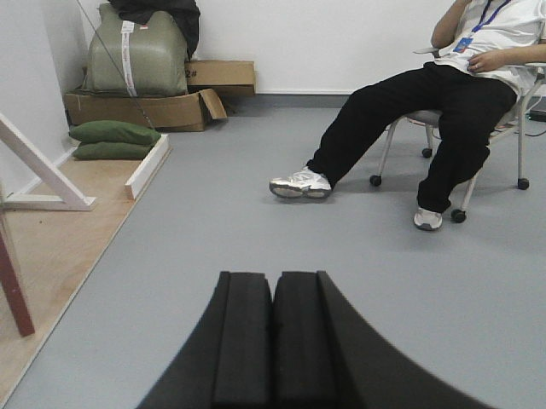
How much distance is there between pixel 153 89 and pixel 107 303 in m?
1.595

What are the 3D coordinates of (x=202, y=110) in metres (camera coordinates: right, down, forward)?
(-0.457, -0.537, 2.790)

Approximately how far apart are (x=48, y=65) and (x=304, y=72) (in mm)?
1682

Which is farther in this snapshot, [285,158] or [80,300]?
[285,158]

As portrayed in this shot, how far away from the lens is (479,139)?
1.537 metres

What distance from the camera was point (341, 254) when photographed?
1632 millimetres

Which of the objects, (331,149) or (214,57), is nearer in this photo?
(331,149)

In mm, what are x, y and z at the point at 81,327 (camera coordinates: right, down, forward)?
(-583, 416, 1311)

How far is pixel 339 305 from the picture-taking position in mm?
108

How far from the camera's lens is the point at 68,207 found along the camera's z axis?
1886 millimetres

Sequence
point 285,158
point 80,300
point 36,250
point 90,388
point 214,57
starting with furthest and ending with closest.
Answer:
point 214,57, point 285,158, point 36,250, point 80,300, point 90,388

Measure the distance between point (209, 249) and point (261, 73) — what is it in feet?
6.094

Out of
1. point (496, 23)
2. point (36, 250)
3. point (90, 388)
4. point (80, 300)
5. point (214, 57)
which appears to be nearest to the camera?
point (90, 388)

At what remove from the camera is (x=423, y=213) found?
178.6cm

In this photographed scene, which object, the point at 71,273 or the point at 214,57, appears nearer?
the point at 71,273

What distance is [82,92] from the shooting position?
2.678 meters

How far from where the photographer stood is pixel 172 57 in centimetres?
265.2

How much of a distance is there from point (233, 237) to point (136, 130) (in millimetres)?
970

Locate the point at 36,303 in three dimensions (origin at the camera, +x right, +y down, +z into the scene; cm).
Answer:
(-75.9, 36.1, 138.1)

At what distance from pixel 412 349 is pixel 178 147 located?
1.798 meters

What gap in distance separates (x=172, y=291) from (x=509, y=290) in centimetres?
114.2

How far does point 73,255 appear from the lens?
5.284ft

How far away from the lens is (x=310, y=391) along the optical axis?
0.085 m
